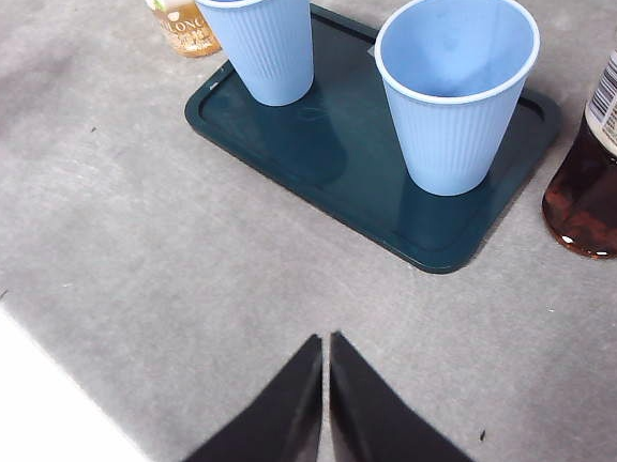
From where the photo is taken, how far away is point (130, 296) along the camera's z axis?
0.35m

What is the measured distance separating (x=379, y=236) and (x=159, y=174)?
0.618 ft

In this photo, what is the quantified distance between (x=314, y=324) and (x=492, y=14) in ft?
0.69

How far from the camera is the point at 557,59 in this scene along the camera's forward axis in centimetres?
36.8

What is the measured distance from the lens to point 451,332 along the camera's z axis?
0.955 ft

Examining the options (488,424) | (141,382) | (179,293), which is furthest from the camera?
(179,293)

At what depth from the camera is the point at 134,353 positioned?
0.33 metres

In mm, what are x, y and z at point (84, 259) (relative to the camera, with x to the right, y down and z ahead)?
(-168, 21, 369)

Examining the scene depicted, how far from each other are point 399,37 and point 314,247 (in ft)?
0.47

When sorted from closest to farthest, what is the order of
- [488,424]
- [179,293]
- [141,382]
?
[488,424]
[141,382]
[179,293]

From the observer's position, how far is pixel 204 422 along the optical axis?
0.970 ft

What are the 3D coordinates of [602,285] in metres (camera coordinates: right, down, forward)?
(0.176, 0.033, 0.286)

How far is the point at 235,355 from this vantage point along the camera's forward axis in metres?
0.31

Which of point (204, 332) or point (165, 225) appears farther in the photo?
point (165, 225)

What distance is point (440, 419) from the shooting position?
270 millimetres

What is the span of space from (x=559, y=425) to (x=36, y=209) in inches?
15.84

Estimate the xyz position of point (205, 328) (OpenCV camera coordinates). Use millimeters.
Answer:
(-69, 65, 324)

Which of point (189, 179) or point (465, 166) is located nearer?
point (465, 166)

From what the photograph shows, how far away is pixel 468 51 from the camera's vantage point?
0.29m

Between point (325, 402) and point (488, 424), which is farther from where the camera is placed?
point (325, 402)

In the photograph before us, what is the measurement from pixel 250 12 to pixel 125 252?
19.2 centimetres

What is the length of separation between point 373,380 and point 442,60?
0.26 metres

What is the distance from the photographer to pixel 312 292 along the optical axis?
0.32m
